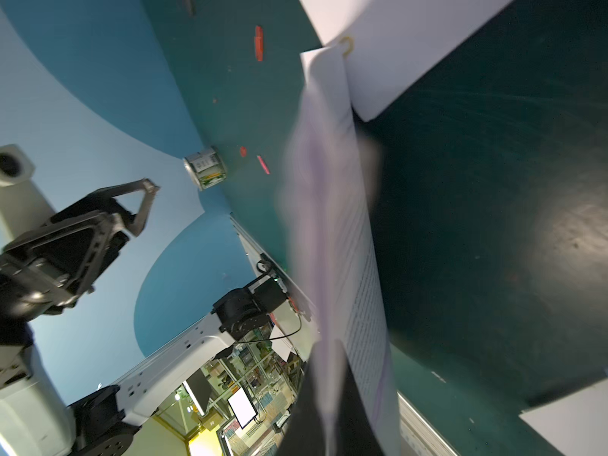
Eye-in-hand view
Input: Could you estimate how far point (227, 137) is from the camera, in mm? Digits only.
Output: 454
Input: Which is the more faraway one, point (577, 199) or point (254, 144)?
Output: point (254, 144)
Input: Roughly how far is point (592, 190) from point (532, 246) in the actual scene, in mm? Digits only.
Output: 36
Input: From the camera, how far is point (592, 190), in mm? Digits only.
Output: 90
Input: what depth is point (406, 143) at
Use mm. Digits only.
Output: 150
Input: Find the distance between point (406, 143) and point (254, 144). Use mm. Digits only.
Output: 258
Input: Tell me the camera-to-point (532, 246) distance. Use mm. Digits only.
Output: 118
